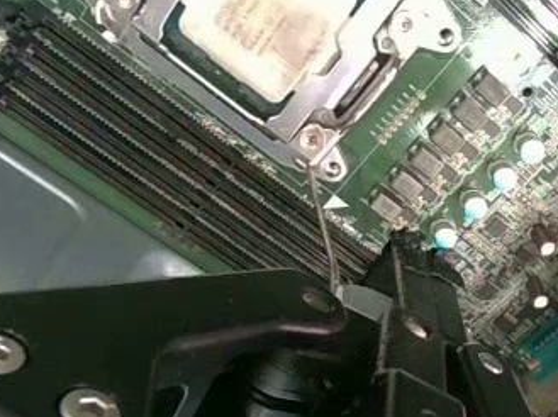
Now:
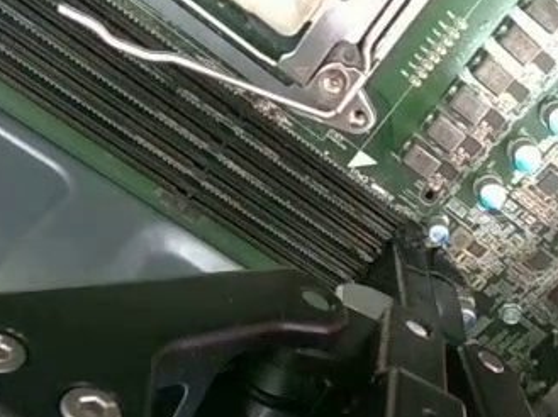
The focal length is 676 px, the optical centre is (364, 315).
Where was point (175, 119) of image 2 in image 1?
[175, 164]
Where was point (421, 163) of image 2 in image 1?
[385, 208]
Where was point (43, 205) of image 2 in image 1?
[57, 233]
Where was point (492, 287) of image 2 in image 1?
hidden
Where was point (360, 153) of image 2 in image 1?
[334, 197]
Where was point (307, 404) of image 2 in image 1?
on the gripper
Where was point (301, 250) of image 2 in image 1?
hidden
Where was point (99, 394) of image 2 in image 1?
on the gripper
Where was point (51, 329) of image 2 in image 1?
on the gripper
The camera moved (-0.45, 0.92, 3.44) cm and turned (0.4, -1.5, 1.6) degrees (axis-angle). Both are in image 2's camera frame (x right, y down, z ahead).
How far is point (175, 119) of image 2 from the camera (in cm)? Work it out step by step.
Same point in image 1: (175, 164)
Lens distortion: small
Corrected for the turn = (175, 164) rotated by (-0.4, 1.5, -1.6) degrees = (190, 175)
Parallax in y = 175 - 119 = 56 px
Pixels from centre = 175 - 315 = -140 px
Depth = (focal length · move down - pixels from centre · move ahead) / parallax = (676 · 0.92 - (-140) · 3.44) / 56 = (621.92 - (-481.6)) / 56 = 1103.52 / 56 = 19.7 cm
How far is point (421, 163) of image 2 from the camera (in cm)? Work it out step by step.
Same point in image 1: (385, 208)
Lens distortion: small
Corrected for the turn = (385, 208) rotated by (-0.4, 1.5, -1.6) degrees = (400, 212)
Parallax in y = 212 - 163 = 49 px
Pixels from centre = 212 - 315 = -103 px
Depth = (focal length · move down - pixels from centre · move ahead) / parallax = (676 · 0.92 - (-103) · 3.44) / 49 = (621.92 - (-354.32)) / 49 = 976.24 / 49 = 19.9 cm
